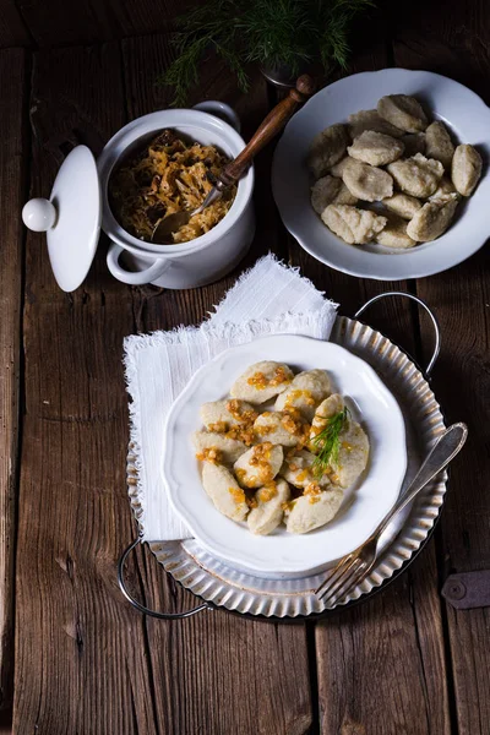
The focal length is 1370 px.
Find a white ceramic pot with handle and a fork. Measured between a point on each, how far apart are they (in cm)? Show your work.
White ceramic pot with handle: pixel (128, 250), depth ≈ 140.6 cm
Fork: pixel (369, 548), depth ≈ 135.6 cm
Offset across the image ≈ 38.5 cm
Depth offset = 140.6 - 135.6 = 5.0 cm
Distance = √(offset across the image² + depth offset²) = √(38.5² + 5.0²) = 38.8 cm
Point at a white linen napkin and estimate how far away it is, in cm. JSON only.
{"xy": [195, 348], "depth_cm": 144.6}
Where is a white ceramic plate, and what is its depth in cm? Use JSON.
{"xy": [355, 501], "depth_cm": 135.6}
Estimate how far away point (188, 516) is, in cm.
136.6
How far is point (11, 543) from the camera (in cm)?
148.7
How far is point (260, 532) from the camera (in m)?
1.346
